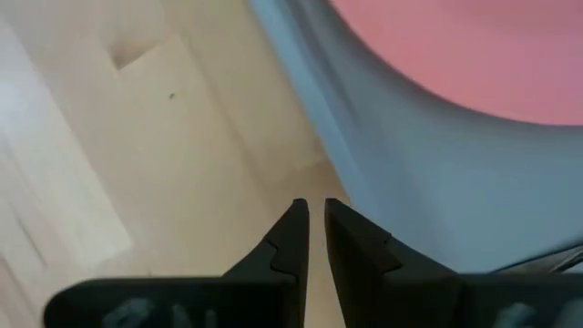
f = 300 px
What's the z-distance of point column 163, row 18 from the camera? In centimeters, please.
15.9 centimetres
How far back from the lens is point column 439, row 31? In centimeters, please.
12.9 centimetres
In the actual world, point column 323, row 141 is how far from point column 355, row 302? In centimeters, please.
9.2 centimetres
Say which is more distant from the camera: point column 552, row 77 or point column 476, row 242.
point column 476, row 242
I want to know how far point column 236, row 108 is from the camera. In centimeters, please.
16.0 centimetres
